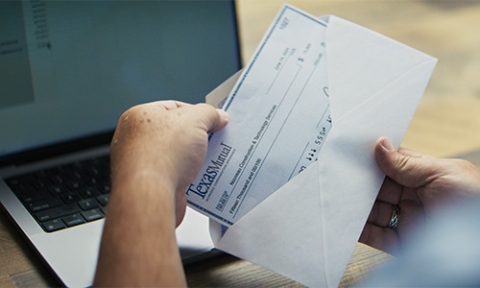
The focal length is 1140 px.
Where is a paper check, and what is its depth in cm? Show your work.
Pixel: (269, 121)
Edges: (219, 221), (317, 19)
Apparent size = √((317 - 219)² + (221 - 19)²) = 225 px
True size ≈ 21.0 cm
Depth = focal length · true size / apparent size = 1140 · 21.0 / 225 = 106.4 cm
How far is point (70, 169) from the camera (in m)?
1.20
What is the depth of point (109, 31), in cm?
121.4
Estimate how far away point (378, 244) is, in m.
1.11
